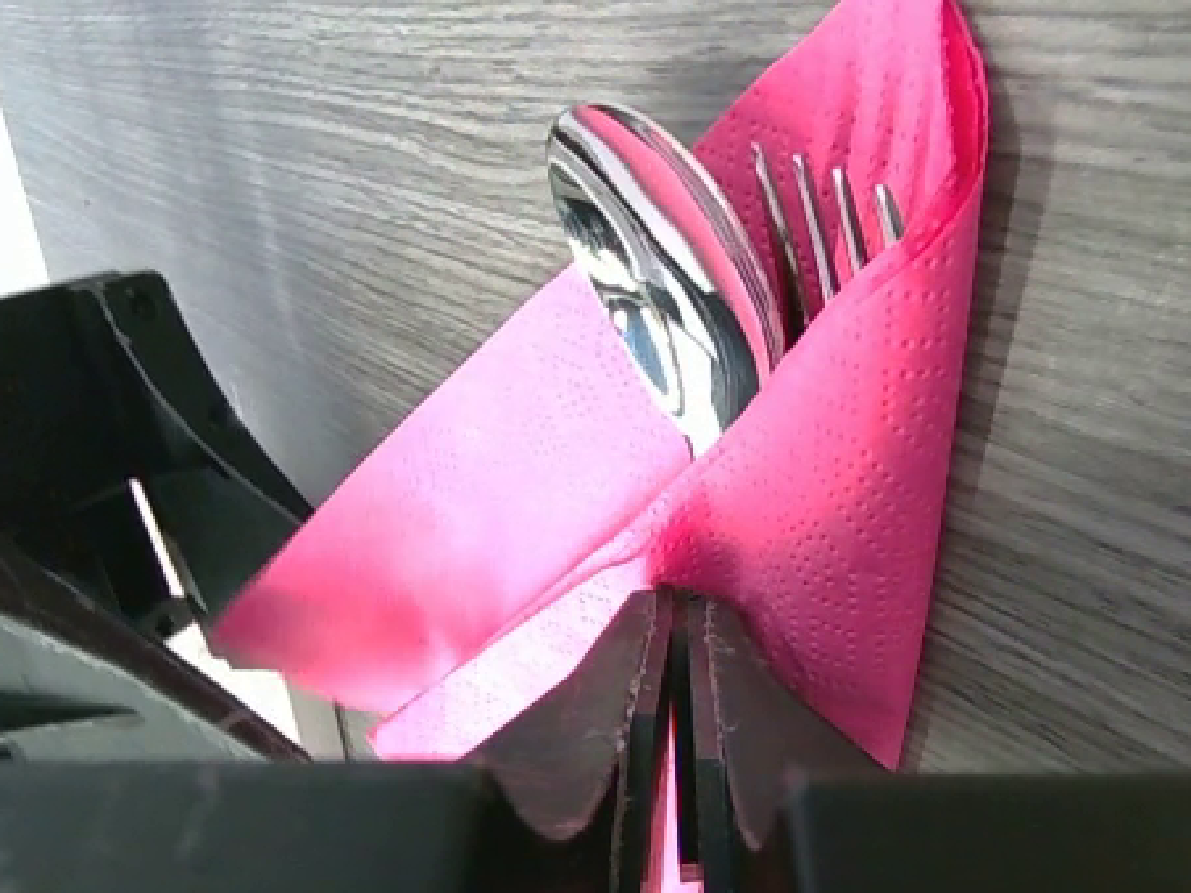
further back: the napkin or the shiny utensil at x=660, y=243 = The napkin
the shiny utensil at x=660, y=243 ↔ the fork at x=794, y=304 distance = 19 mm
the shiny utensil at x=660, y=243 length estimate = 37 mm
